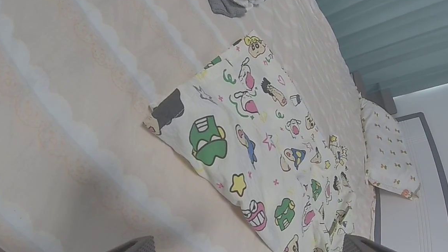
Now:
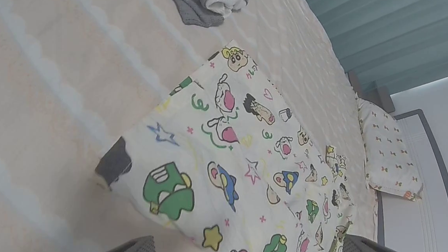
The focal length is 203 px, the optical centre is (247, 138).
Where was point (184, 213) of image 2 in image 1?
[218, 159]
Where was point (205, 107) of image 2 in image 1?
[233, 81]
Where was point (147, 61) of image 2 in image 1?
[186, 39]
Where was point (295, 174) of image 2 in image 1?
[302, 152]
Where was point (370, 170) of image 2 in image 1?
[370, 166]
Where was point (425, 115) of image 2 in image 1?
[426, 118]
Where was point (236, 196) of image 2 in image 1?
[255, 159]
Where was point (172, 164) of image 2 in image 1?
[212, 117]
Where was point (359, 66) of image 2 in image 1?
[364, 67]
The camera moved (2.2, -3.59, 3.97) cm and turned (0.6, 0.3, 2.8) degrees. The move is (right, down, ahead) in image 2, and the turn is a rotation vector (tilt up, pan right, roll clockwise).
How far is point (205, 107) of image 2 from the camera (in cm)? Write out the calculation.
In image 1: (233, 81)
Lens distortion: small
With the camera's turn undone = (233, 81) rotated by (-0.6, -0.3, -2.8) degrees = (229, 84)
Parallax in x = 229 - 205 = 24 px
Pixels from centre = 229 - 247 = -18 px
Depth = (focal length * move right - pixels from centre * move ahead) / parallax = (203 * 2.2 - (-18) * 3.97) / 24 = (446.6 - (-71.46)) / 24 = 518.06 / 24 = 21.6 cm
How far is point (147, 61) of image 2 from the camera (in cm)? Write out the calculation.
In image 1: (186, 39)
Lens distortion: too large to triangulate
Estimated depth ~ 19.4 cm
